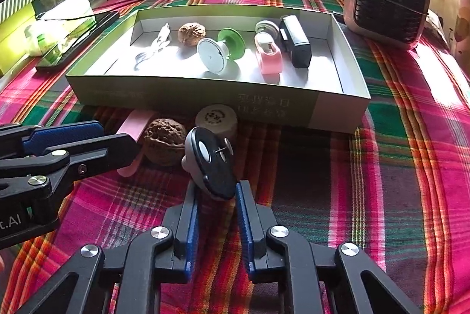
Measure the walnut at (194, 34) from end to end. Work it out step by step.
Real size: about 3.0 cm
Edge pixels: (177, 34), (205, 34)
Size in pixels = 205 - 177 = 28 px
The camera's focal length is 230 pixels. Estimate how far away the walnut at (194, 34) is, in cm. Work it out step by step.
Distance from the camera = focal length * real size / size in pixels = 230 * 3.0 / 28 = 24.6 cm
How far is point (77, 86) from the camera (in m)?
0.179
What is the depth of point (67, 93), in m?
0.222
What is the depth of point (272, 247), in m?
0.074
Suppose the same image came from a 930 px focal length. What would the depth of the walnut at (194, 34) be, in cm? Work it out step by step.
Distance from the camera = focal length * real size / size in pixels = 930 * 3.0 / 28 = 99.6 cm
